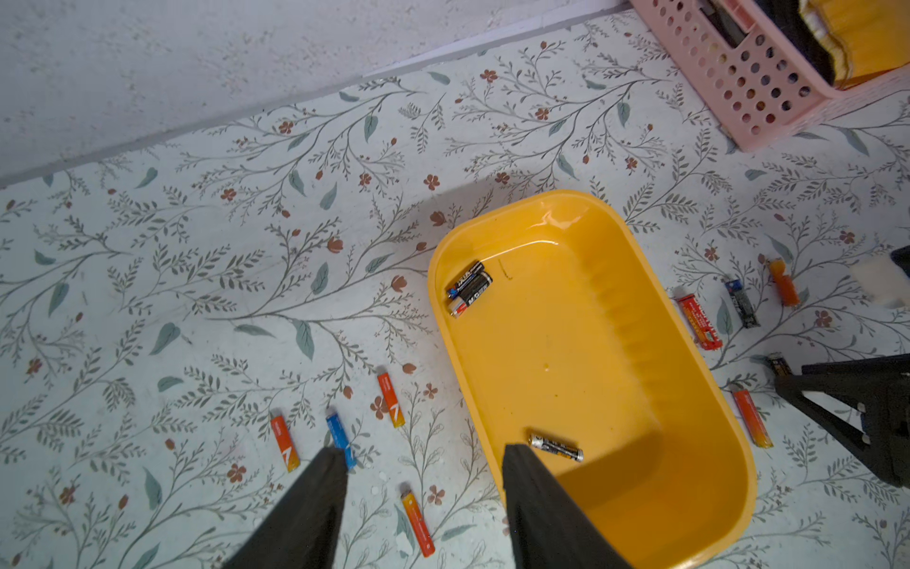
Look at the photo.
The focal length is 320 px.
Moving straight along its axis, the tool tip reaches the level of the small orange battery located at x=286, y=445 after 11.4 cm.
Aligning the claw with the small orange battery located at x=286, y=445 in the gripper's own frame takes 12.1 cm to the left and 14.1 cm down.
